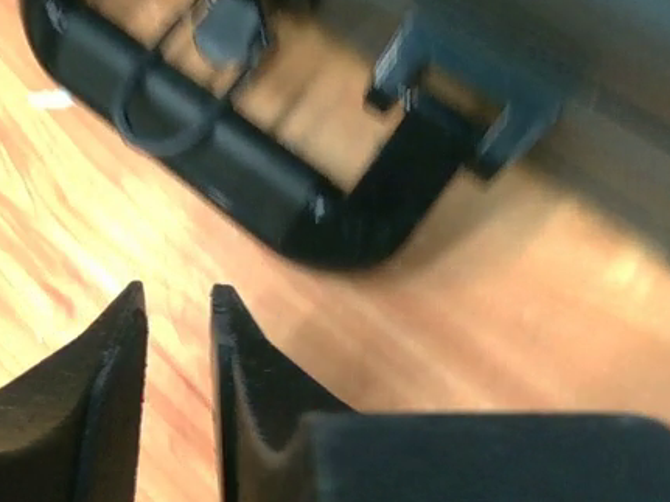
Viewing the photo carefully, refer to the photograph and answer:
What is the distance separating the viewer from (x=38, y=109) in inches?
7.88

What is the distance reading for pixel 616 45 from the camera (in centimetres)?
11.3

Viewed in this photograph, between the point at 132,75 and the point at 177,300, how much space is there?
0.214 ft

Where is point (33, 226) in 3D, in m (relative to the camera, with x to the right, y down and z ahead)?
(-0.094, -0.007, 0.195)

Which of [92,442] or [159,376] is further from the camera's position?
[159,376]

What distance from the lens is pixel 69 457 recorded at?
0.06 meters

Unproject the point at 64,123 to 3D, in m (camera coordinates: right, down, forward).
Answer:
(-0.085, -0.040, 0.199)

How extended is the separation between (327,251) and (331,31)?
6.3 centimetres

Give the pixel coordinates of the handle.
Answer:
(240, 165)

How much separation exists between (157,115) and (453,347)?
0.327ft

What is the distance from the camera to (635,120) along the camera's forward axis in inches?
5.07

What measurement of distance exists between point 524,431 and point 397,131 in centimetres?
12.1

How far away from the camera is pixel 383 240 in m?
0.16

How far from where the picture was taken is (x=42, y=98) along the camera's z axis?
0.20m

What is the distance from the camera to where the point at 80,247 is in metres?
0.19

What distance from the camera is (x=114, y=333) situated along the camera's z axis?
0.346ft

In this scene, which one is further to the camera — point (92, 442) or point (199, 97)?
point (199, 97)

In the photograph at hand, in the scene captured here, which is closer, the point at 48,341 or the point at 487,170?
the point at 487,170
